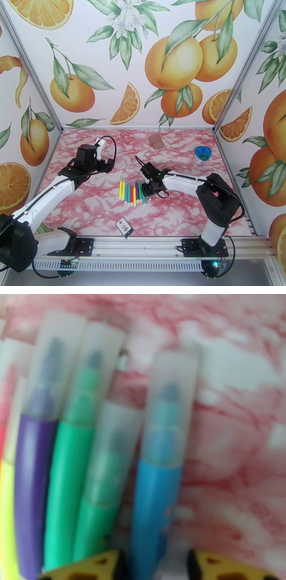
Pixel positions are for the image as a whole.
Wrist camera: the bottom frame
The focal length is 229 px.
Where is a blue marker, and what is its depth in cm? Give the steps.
Position in the image: (152, 510)
Opposite edges: (136, 483), (178, 490)
Span in the image = √((178 - 136)² + (490 - 483)²) = 43 px
Actual span ≈ 1.5 cm
Depth = focal length · actual span / span in the image = 229 · 1.5 / 43 = 8.0 cm
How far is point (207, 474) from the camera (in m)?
0.084
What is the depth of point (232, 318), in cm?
7.1
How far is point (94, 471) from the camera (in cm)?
7.7
